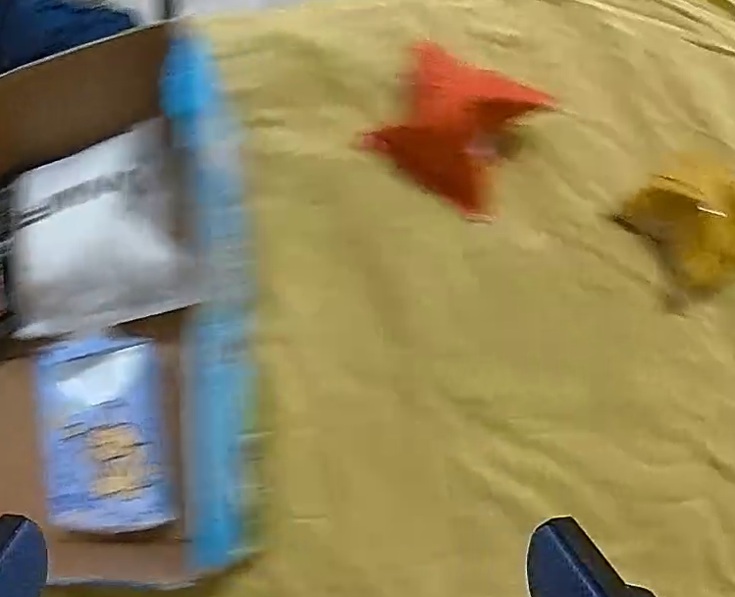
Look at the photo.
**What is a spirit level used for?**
A spirit level is used to check whether a surface is perfectly horizontal or vertical.

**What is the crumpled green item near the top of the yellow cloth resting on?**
The crumpled item near the top is red-orange, not green, and it is resting on the yellow cloth.

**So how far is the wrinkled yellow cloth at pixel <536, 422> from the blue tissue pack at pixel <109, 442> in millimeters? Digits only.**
216

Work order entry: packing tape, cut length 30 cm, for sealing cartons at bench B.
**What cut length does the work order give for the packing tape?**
30 cm

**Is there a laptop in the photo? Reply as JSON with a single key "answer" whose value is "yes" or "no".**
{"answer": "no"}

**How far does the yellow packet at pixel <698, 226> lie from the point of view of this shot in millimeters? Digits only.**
297

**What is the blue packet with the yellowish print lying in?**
It is lying in an open cardboard box.

